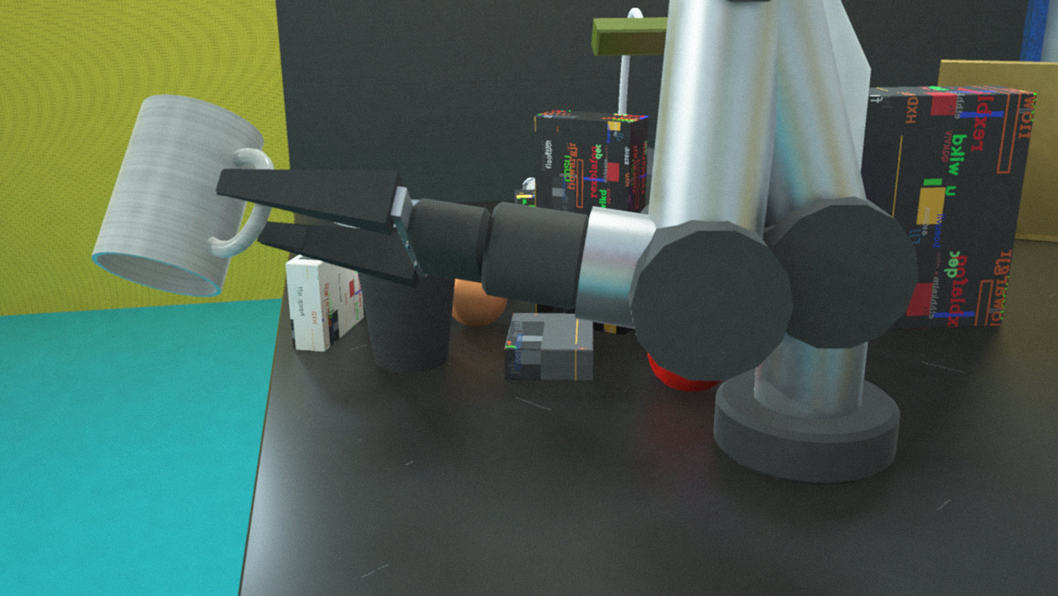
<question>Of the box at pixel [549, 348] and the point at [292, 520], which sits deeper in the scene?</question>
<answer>box at pixel [549, 348]</answer>
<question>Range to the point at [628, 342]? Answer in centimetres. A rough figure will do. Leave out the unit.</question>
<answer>84</answer>
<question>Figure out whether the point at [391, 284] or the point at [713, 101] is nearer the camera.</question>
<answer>point at [713, 101]</answer>
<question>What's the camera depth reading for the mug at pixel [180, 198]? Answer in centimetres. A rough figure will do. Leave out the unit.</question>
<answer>58</answer>
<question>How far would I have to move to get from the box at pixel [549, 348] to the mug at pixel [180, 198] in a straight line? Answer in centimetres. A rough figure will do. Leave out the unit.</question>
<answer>30</answer>
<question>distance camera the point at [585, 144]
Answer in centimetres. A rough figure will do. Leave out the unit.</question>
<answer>82</answer>
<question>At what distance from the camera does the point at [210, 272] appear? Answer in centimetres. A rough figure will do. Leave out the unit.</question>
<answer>59</answer>
